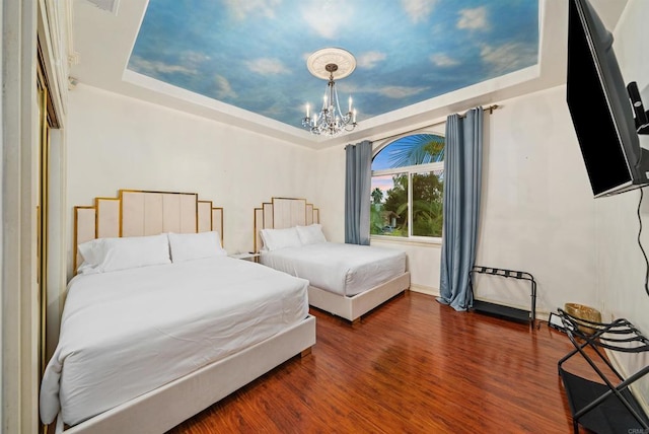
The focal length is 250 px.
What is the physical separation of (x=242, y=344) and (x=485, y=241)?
302 cm

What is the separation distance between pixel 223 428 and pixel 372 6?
2983 mm

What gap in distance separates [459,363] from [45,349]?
3005 millimetres

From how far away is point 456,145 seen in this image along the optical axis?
320 cm

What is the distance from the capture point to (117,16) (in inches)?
69.0

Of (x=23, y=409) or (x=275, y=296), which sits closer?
(x=23, y=409)

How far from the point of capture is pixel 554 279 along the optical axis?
2.71 m

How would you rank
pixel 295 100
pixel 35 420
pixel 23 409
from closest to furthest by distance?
1. pixel 23 409
2. pixel 35 420
3. pixel 295 100

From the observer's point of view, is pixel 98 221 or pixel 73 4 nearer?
pixel 73 4

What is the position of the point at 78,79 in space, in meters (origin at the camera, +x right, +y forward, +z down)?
(-2.49, 2.53, -1.39)

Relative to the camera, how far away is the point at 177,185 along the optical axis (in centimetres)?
331

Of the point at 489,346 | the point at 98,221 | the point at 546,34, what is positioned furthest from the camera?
the point at 98,221

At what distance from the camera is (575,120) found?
1604 millimetres

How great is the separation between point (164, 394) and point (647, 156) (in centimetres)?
261

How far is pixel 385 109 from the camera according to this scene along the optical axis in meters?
3.65

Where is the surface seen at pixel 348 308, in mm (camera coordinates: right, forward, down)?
(256, 2688, 986)

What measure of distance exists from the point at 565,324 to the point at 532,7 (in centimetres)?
224

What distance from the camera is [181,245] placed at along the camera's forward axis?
291cm

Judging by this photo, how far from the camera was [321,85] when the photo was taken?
2959 mm

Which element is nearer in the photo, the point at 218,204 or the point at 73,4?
the point at 73,4

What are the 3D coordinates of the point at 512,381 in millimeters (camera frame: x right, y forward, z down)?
(1366, 1817, 1197)

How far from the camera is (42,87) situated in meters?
1.30

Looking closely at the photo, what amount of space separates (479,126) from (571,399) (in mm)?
2736
